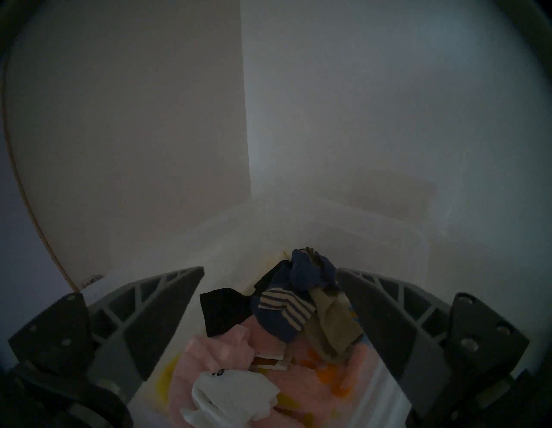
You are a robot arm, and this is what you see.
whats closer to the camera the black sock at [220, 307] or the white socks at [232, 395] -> the white socks
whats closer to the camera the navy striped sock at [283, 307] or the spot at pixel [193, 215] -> the navy striped sock at [283, 307]
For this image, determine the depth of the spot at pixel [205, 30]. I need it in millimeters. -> Close to 387 millimeters.
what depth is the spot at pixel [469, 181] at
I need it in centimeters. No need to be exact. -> 32 centimeters from the camera.
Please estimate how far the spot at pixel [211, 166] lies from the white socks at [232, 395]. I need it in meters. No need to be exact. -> Looks like 0.46 meters.
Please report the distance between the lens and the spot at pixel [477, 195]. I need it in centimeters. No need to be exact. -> Approximately 32 centimeters.
